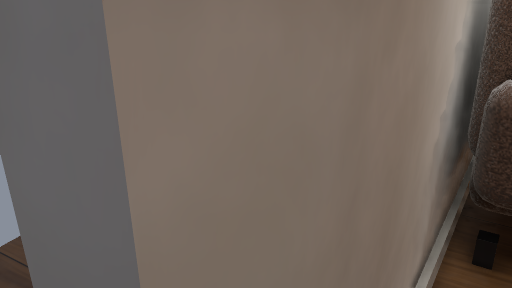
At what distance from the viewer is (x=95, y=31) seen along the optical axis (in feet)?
0.765

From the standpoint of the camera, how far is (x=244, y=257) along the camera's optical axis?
40.3 centimetres

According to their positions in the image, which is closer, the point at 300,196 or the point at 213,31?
the point at 213,31

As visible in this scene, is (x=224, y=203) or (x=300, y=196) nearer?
(x=224, y=203)

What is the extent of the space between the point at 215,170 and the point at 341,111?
0.244m

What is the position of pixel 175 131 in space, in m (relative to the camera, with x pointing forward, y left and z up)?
(0.290, 0.049, 0.008)

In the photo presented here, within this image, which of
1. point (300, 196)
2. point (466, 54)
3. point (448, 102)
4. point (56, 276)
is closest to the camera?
point (56, 276)

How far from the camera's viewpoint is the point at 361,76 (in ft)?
1.889

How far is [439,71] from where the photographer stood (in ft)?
3.356

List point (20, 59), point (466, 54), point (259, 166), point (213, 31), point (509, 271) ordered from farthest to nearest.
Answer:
1. point (509, 271)
2. point (466, 54)
3. point (259, 166)
4. point (213, 31)
5. point (20, 59)

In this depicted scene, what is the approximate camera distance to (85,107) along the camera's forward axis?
25.8 cm

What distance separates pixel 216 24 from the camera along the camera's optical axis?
0.998ft

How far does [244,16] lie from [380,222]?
58.5cm

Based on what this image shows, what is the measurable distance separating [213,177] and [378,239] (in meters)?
0.574

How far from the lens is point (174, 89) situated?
281 millimetres

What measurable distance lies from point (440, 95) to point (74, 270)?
0.966 metres

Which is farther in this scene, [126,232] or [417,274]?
[417,274]

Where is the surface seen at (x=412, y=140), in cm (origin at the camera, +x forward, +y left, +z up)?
(92.0, -30.3, 0.7)

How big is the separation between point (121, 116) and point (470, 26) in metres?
1.269

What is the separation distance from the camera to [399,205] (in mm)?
937

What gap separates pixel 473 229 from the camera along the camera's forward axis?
1.720m

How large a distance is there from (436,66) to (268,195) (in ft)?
2.296

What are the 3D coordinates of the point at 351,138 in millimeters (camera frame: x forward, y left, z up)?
(590, -119, 7)
